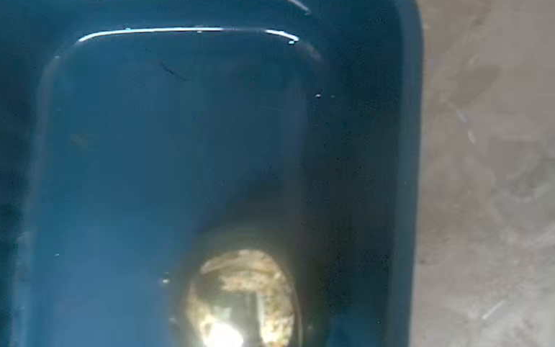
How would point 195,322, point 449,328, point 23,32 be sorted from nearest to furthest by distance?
point 195,322 → point 23,32 → point 449,328

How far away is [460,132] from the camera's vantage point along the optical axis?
0.740ft

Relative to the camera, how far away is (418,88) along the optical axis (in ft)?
0.524

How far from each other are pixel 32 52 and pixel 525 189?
207 mm

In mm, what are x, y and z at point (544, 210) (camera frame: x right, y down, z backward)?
(94, 14, -223)

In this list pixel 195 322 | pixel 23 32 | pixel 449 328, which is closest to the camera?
pixel 195 322

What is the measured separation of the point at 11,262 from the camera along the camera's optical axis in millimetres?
200

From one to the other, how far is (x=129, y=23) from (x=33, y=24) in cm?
4.5

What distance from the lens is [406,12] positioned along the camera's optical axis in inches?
6.38

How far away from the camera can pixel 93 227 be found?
0.211m

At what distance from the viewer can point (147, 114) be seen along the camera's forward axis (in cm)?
21.8

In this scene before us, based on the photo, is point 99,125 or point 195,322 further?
point 99,125

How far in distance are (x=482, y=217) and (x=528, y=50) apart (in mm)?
63

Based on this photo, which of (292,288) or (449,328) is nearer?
(292,288)

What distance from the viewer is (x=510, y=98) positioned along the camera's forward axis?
0.228 metres

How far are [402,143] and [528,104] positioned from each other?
9.2 centimetres

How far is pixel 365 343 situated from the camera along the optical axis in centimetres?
16.7

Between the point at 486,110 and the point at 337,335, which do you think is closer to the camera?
the point at 337,335

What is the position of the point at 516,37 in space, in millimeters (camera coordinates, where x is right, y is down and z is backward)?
(87, -49, -231)

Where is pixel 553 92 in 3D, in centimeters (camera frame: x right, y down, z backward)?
(9.8, -2.8, -22.9)

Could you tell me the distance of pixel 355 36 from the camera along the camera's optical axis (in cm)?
19.3

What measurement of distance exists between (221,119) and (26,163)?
93 mm

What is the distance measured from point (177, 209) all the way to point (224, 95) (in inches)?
2.04
